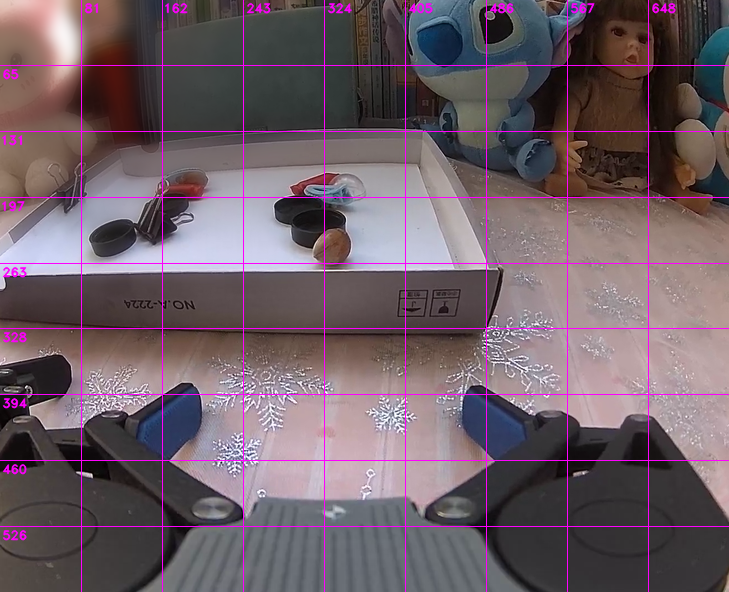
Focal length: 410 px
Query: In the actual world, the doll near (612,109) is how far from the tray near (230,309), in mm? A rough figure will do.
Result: 386 mm
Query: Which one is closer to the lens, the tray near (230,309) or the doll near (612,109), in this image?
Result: the tray
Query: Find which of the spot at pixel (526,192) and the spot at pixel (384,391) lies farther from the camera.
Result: the spot at pixel (526,192)
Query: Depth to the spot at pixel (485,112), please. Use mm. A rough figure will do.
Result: 329 mm
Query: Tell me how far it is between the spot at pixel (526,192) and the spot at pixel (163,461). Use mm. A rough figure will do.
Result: 333 mm
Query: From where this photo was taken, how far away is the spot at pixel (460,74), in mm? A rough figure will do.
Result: 306 mm
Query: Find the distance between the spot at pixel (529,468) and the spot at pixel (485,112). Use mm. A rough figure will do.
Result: 334 mm
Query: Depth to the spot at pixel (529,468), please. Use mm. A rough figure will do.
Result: 68 mm
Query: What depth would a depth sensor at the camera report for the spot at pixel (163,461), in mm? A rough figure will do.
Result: 66 mm
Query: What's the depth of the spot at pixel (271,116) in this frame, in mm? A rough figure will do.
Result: 379 mm
